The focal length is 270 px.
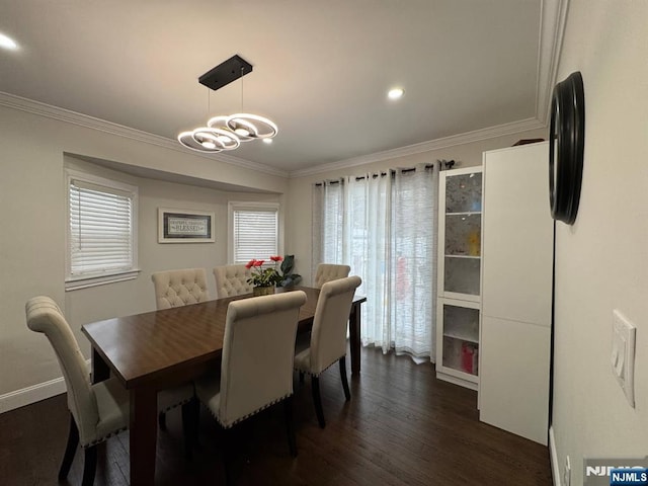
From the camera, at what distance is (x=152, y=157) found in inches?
122

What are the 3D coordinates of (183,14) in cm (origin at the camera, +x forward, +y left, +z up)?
(145, 75, 122)

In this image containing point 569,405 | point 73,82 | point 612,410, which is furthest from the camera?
point 73,82

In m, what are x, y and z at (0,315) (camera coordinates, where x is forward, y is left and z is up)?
(2.23, 2.65, -0.59)

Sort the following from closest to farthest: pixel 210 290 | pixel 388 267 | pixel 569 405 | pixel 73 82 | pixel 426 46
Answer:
pixel 569 405 → pixel 426 46 → pixel 73 82 → pixel 388 267 → pixel 210 290

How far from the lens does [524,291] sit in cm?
200

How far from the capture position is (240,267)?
3.25m

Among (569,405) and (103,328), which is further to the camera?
(103,328)

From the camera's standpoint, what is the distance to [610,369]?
26.0 inches

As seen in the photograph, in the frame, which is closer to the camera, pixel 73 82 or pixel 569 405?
pixel 569 405

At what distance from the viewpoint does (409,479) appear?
163 cm

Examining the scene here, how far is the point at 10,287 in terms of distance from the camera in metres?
2.27

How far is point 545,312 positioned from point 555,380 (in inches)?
17.3

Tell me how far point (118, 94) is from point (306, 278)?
10.8 feet

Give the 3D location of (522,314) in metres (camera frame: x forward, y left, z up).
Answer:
(2.00, -1.46, -0.52)

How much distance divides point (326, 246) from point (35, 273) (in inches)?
125

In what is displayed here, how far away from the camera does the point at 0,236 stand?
2213mm

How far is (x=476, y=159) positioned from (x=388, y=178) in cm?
100

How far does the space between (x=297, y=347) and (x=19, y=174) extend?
2777 millimetres

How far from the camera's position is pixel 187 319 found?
83.6 inches

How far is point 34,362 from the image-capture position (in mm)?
2418

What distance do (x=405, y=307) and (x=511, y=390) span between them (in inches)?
58.1

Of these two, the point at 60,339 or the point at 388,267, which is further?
the point at 388,267
